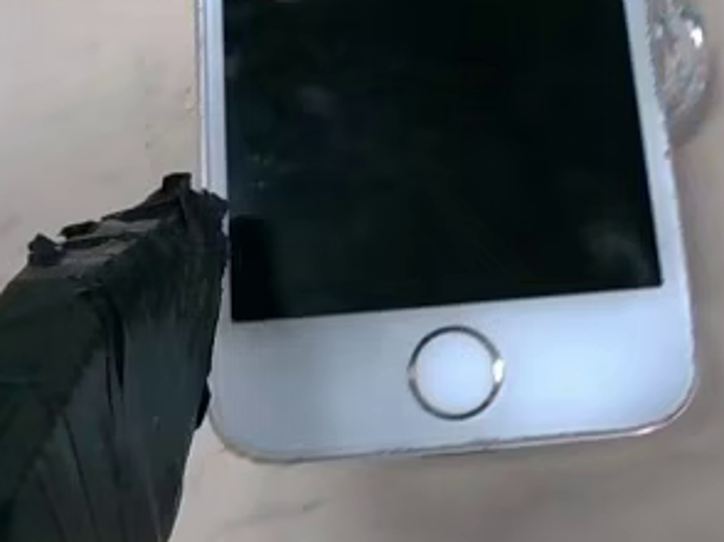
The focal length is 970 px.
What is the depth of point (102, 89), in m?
0.130
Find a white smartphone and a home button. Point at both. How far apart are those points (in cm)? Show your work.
White smartphone: pixel (437, 141), depth ≈ 12.2 cm
Home button: pixel (456, 368), depth ≈ 11.6 cm
Gap in the image plane ≈ 2.7 cm
Depth gap = 12.2 - 11.6 = 0.6 cm
Straight-line distance = √(gap in the image plane² + depth gap²) = √(2.7² + 0.6²) = 2.8 cm
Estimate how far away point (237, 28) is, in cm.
12.6
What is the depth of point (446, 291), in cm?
11.8
